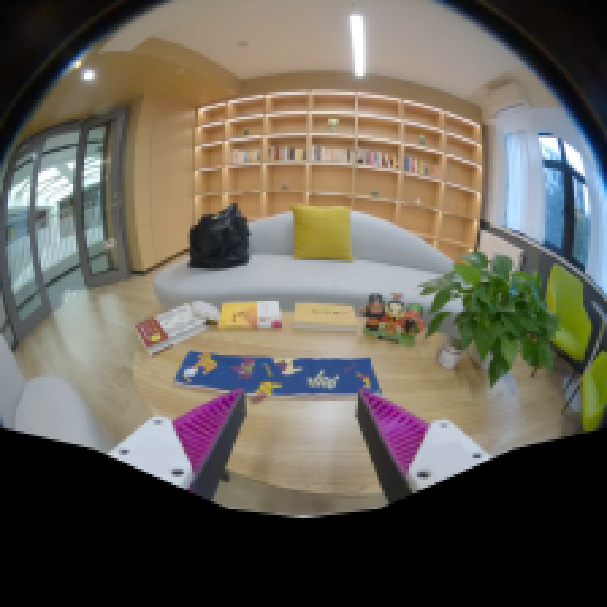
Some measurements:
Tell me how far it is between the pale sofa at 294,266 and the wooden table at 299,448. Report lengths in feet. A rough figure will do. Just the number.
Answer: 4
quick q: the wooden table at 299,448 under 0.8ft from the cam?
Answer: no
Compute the depth of the pale sofa at 294,266 in camera coordinates. Report lengths in feet. A rough figure will do. Just the number.
Answer: 5
The blue towel at 296,378 is how far from the camera in feet? A rough figure will do. Just the number.
Answer: 2
i need the depth for the yellow cushion at 323,234
Report lengths in feet. A rough figure will do. Just the number.
Answer: 5
What is the true 3D distance from the leafy plant at 497,307 to the blue towel at 296,378 in feet? A rough figure will do. Just the number.
Answer: 2
